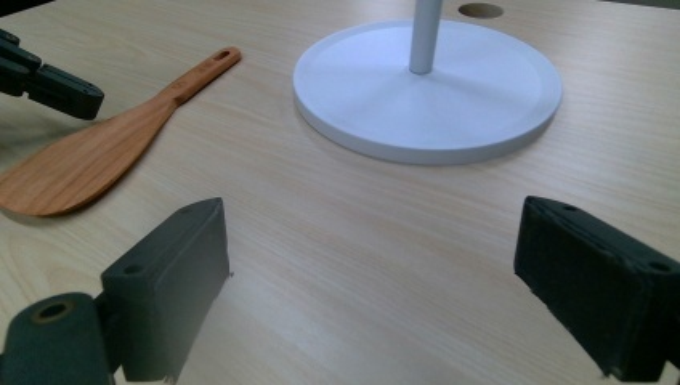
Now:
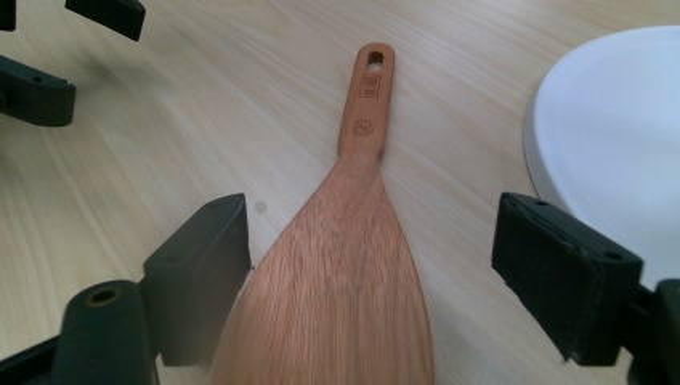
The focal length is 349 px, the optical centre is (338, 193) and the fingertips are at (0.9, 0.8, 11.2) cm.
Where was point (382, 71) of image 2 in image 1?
[220, 61]
